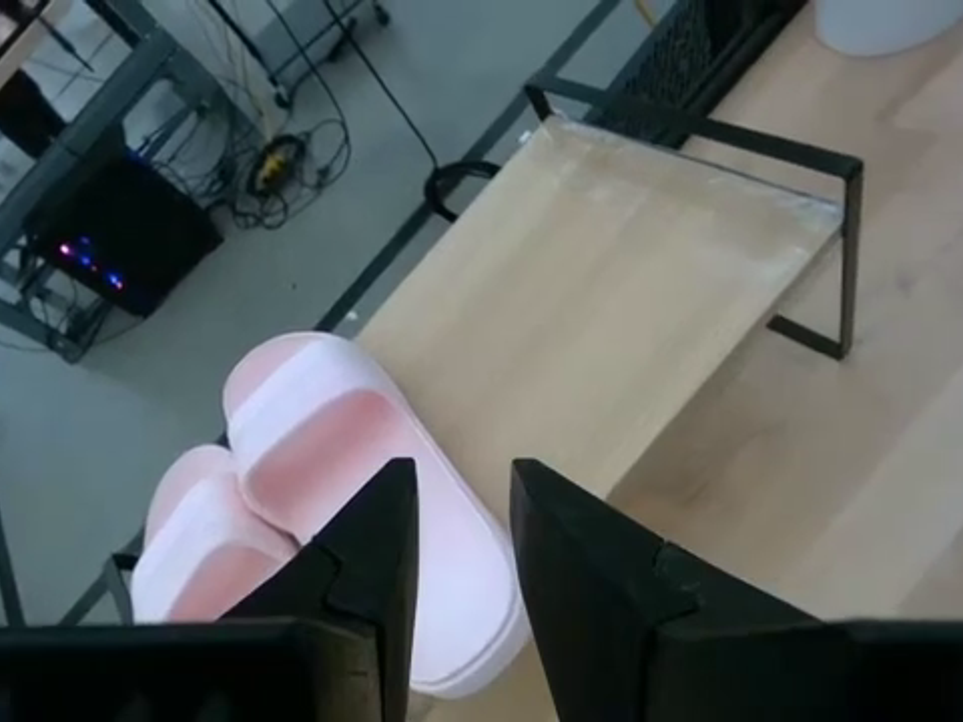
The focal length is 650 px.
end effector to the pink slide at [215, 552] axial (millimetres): 177
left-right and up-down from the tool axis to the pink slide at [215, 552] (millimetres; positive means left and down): (103, 143)
